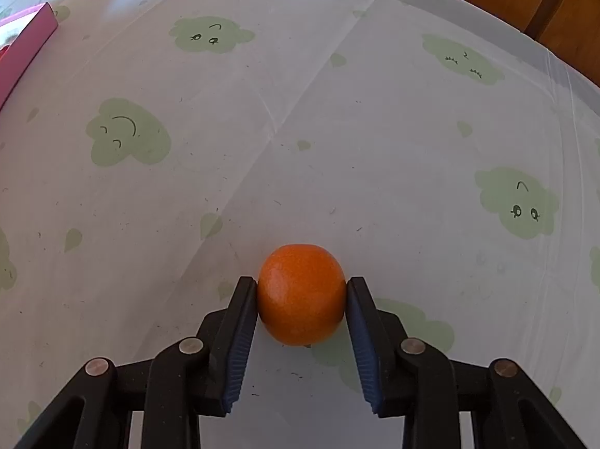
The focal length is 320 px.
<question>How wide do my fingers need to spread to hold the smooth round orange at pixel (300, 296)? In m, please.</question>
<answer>Around 0.033 meters, I'd say.</answer>
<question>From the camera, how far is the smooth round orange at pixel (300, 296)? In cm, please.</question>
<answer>The depth is 10.7 centimeters.</answer>
